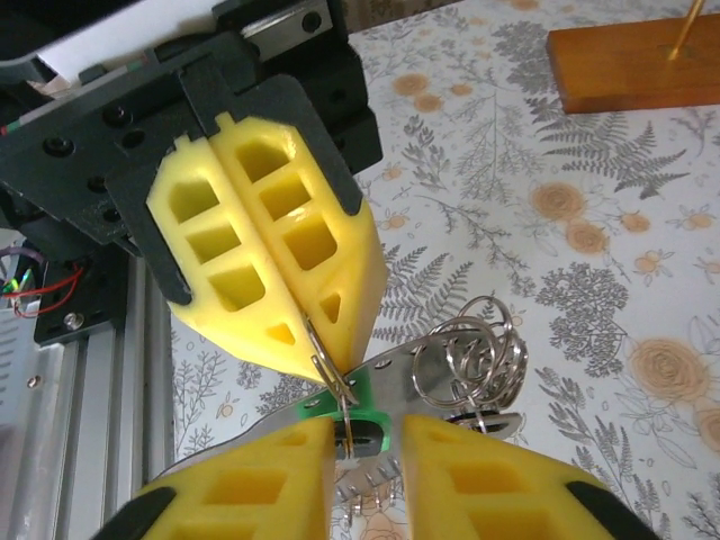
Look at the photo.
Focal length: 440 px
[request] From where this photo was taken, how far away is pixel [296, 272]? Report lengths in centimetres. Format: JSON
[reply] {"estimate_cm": 9.9}
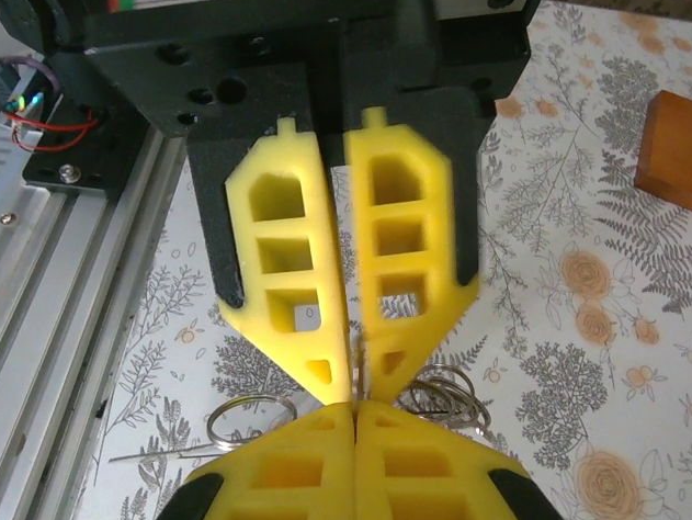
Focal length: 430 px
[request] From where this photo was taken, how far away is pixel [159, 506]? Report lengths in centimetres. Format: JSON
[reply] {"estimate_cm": 23.4}
